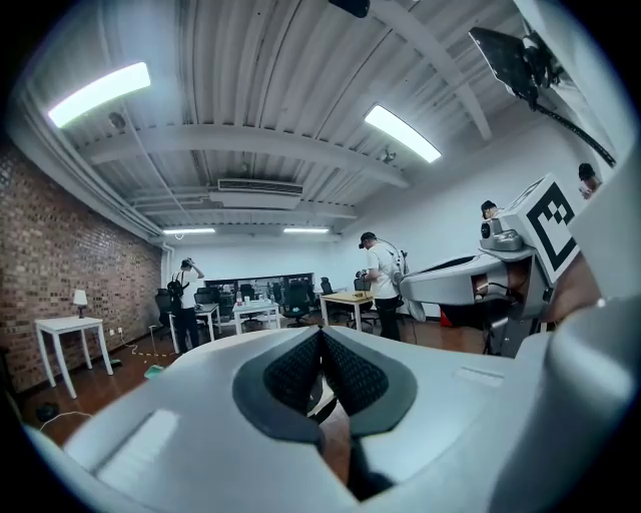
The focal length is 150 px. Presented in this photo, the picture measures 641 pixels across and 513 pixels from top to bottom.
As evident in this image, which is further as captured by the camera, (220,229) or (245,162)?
(220,229)

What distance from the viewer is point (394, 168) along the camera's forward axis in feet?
8.096

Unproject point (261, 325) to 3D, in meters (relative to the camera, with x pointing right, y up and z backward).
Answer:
(-1.623, -1.979, -3.764)

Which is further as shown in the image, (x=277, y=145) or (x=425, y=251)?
(x=425, y=251)

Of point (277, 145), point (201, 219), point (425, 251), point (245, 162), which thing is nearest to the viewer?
point (277, 145)

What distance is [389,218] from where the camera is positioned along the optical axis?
3.252m

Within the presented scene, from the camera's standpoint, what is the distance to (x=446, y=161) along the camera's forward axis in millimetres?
1924

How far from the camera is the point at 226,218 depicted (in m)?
3.854

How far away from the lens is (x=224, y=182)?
6.483 ft

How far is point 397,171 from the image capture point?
8.173ft

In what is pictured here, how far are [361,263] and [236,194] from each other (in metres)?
3.495

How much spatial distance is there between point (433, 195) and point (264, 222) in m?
4.450

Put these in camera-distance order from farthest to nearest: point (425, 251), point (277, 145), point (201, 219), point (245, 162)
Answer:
point (201, 219)
point (425, 251)
point (245, 162)
point (277, 145)

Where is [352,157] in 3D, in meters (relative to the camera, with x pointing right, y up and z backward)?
(0.470, 1.444, -2.018)

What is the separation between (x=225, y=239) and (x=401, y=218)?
4.515m

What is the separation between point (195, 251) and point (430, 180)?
6121 mm

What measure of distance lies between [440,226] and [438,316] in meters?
1.696

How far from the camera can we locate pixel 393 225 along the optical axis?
3.178m

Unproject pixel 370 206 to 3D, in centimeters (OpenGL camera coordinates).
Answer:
(127.5, 121.0, -369.6)

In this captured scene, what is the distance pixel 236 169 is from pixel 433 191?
3.464 m

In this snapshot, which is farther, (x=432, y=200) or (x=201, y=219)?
(x=201, y=219)

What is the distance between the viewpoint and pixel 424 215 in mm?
2510

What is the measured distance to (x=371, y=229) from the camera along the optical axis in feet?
12.366
